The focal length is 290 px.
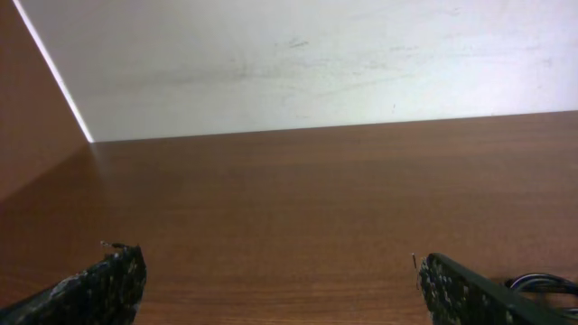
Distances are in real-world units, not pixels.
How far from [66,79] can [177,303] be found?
59.2 cm

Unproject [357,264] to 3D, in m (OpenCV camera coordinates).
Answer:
(0.071, 0.106, 0.306)

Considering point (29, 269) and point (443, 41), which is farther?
point (443, 41)

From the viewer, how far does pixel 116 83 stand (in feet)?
2.029

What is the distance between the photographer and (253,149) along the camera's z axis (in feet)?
1.857

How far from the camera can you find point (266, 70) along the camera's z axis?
0.580 m

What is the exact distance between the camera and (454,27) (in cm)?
51.5

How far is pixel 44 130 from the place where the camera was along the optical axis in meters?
0.588

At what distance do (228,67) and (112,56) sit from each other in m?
0.239

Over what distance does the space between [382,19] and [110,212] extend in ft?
1.804

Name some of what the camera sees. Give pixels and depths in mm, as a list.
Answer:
- pale wall (315, 62): 566 mm

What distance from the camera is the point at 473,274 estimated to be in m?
0.077

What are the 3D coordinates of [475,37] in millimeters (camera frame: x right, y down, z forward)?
(333, -225, 519)

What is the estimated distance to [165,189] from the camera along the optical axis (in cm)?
47.4

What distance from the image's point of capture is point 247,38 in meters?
0.552

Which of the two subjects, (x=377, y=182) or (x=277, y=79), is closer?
(x=377, y=182)

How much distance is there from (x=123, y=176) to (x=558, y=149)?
2.388 feet

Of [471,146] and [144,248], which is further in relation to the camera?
[471,146]
